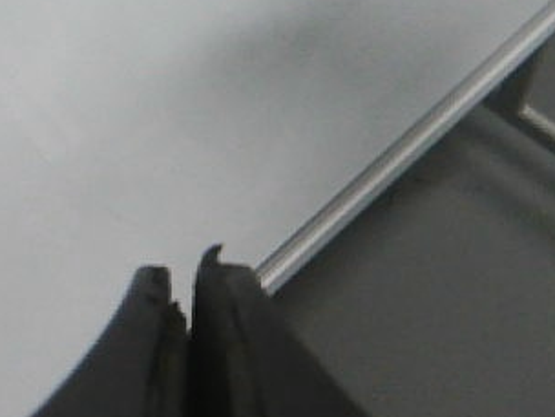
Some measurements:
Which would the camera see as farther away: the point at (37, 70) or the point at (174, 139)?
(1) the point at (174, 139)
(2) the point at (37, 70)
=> 1
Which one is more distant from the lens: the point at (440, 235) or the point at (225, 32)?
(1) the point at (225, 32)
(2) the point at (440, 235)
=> 2
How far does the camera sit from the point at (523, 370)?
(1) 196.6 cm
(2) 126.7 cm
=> 2
